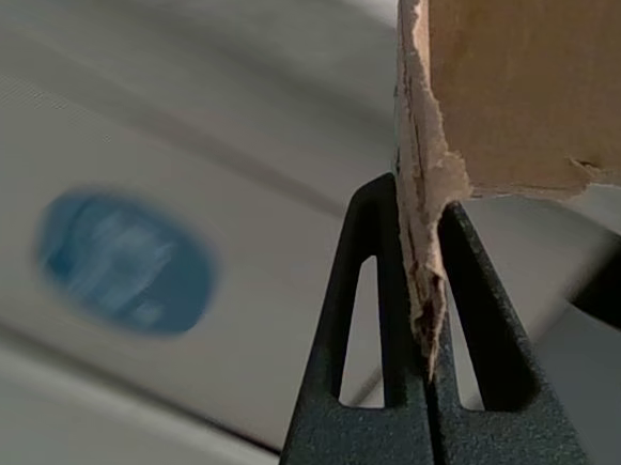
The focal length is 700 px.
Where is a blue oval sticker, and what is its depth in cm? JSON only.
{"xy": [124, 262], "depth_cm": 36.5}
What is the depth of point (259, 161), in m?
0.319
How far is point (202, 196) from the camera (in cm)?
33.4
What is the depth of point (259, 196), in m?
0.330
